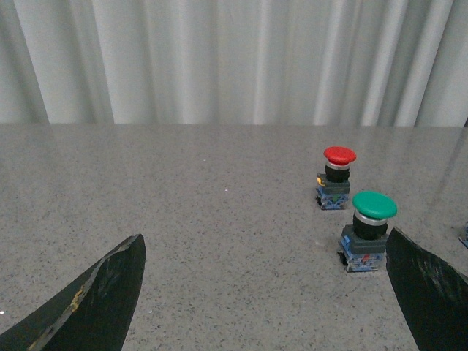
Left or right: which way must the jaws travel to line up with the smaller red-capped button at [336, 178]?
Right.
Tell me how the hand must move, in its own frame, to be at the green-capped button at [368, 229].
Right: 11.3 cm / down: 10.5 cm / forward: 12.8 cm.
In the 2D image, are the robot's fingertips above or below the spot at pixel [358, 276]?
Above.
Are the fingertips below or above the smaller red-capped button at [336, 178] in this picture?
Below.
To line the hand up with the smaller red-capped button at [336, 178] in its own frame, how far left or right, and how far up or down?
Right: 11.6 cm / down: 11.1 cm.
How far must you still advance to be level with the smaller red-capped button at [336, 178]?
About 23.2 cm.
